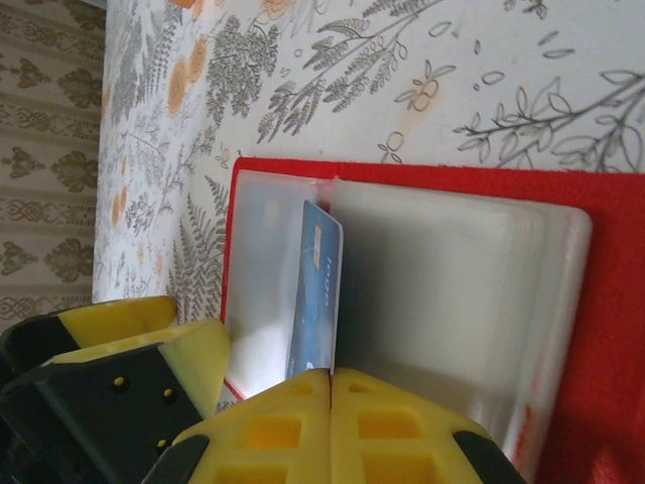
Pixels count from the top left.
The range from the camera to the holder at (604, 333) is 66 millimeters.
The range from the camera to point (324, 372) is 88 millimeters.
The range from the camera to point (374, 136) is 120 millimeters.
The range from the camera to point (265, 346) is 153 millimeters.
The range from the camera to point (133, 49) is 421 millimeters.
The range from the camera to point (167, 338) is 147 millimeters.
